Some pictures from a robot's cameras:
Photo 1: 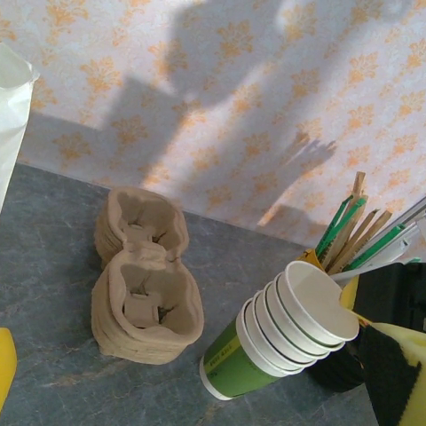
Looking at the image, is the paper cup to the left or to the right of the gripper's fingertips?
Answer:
right
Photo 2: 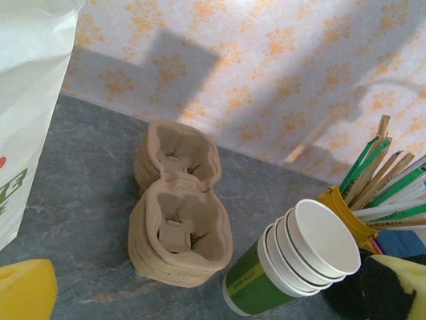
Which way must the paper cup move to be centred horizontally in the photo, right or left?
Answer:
left
